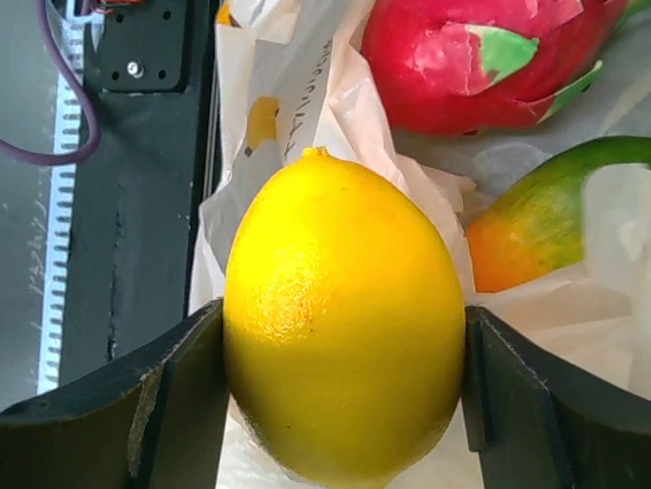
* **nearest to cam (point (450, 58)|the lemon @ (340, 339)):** lemon @ (340, 339)
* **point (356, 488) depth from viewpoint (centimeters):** 13
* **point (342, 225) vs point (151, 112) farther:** point (151, 112)
